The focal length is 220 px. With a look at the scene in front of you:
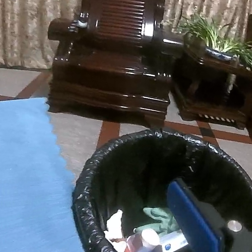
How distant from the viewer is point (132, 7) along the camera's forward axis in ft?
5.295

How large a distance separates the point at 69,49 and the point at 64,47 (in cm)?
4.1

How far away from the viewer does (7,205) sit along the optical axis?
28.2 centimetres

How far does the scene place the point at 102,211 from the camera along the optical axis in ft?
1.308

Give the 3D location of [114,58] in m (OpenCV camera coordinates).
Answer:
(-0.071, -0.496, 1.534)

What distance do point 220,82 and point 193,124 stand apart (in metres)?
0.591

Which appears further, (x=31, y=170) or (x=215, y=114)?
(x=215, y=114)

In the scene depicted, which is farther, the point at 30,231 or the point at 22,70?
the point at 22,70

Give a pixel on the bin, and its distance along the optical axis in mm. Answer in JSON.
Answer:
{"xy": [165, 158], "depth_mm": 467}

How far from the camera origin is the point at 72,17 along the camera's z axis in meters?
1.809

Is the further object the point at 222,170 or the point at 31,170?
the point at 222,170

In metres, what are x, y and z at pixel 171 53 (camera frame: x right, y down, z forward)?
(0.280, -0.416, 1.196)

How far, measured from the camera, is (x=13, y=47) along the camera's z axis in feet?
6.358

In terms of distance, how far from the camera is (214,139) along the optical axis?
4.777 feet

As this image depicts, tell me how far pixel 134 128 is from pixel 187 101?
1.571ft

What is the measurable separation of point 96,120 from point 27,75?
1.008m

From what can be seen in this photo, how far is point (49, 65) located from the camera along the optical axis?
2.092m

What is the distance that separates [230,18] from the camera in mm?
1707
